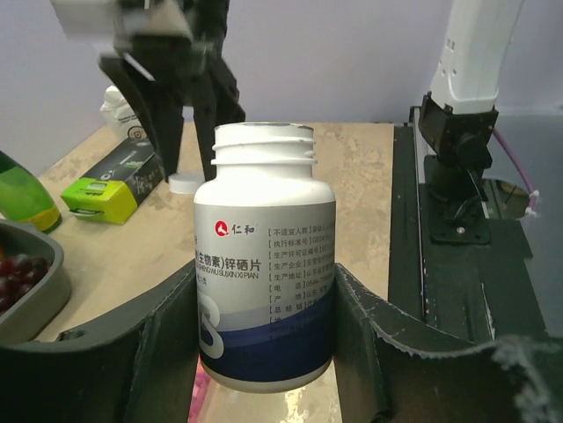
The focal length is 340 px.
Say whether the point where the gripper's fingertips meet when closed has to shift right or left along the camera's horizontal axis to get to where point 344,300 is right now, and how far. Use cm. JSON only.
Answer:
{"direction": "right", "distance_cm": 2.7}

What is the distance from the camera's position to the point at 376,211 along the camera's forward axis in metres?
0.505

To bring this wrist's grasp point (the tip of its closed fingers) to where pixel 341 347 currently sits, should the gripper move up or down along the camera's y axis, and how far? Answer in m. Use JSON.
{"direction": "down", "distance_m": 0.022}

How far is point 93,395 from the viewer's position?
6.2cm

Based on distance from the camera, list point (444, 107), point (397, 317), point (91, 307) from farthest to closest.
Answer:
point (91, 307)
point (444, 107)
point (397, 317)

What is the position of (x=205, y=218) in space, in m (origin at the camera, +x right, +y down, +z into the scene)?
(-0.025, 0.001, 0.107)

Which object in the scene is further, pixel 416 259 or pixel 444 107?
pixel 416 259

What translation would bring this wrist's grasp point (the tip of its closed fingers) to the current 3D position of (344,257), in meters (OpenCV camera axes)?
(0.082, 0.032, 0.298)

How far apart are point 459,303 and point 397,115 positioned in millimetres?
483

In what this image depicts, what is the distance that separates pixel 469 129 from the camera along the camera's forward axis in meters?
0.389

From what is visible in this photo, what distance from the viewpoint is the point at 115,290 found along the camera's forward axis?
0.450m

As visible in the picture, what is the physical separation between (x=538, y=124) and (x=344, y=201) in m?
0.402

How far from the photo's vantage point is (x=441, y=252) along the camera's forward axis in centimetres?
42.8

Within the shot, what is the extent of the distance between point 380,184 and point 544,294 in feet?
0.863

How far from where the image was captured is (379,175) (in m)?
0.568

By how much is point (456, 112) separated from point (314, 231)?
0.348m

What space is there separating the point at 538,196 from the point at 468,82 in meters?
0.227

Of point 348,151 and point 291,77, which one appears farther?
point 291,77

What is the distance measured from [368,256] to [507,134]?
38.3cm

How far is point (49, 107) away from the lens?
716mm

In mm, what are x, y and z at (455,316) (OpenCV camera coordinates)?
(178, 108, 361)

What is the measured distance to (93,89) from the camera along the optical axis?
82.0 centimetres

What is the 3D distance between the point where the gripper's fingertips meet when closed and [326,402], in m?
0.230

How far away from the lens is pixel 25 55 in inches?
25.95

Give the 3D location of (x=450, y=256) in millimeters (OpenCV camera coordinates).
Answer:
(202, 51, 421)

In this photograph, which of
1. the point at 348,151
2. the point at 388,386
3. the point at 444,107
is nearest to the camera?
the point at 388,386
